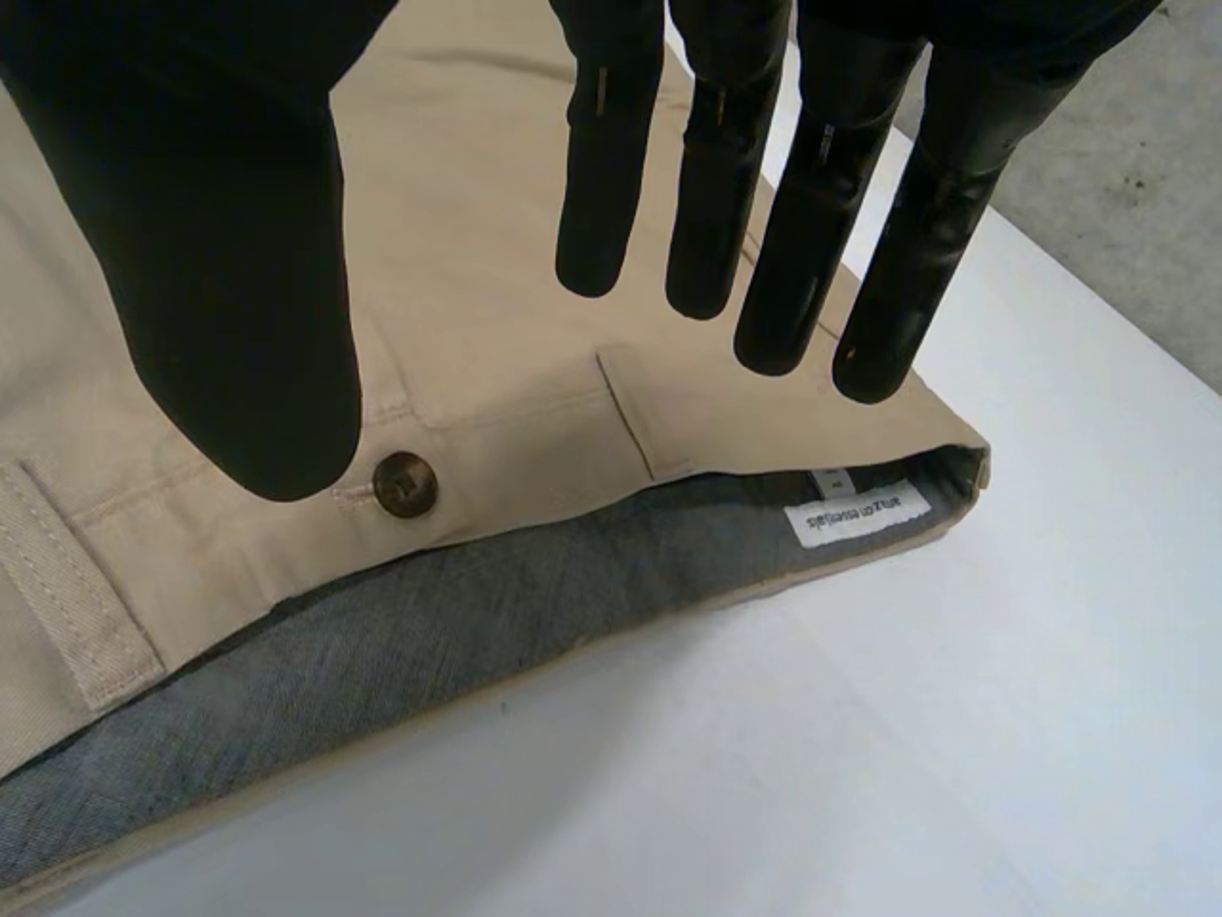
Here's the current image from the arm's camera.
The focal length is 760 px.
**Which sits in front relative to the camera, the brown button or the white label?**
The brown button.

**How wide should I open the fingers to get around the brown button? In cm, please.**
Approximately 1.8cm.

